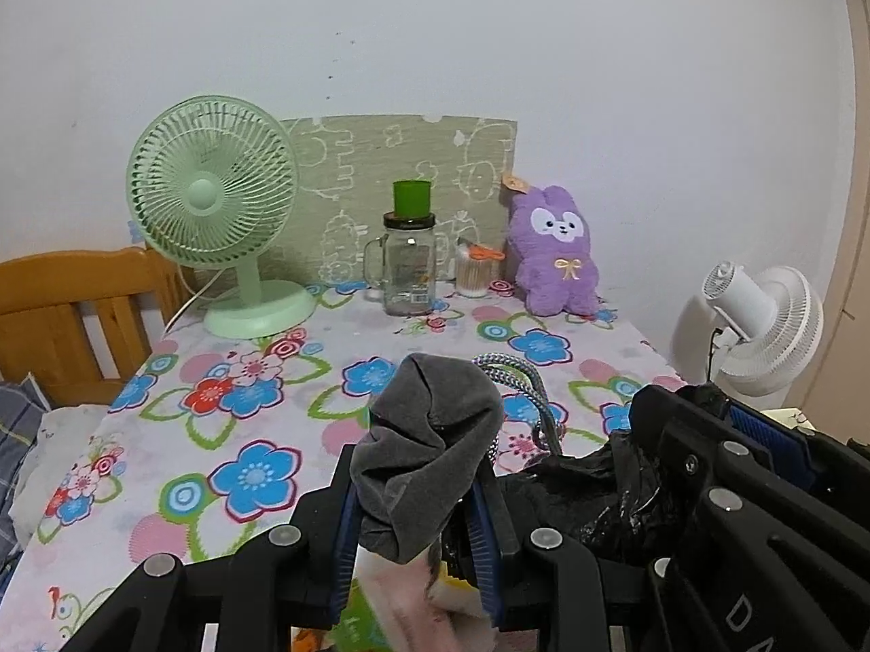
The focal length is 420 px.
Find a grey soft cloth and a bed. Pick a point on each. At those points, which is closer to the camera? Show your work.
Grey soft cloth: at (434, 418), depth ~ 10.1 cm
Bed: at (53, 317), depth ~ 63.3 cm
Compare the depths: 10.1 < 63.3
Closer to the camera: grey soft cloth
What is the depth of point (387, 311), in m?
0.59
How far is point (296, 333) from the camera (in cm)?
55.1
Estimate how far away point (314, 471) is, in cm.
34.0
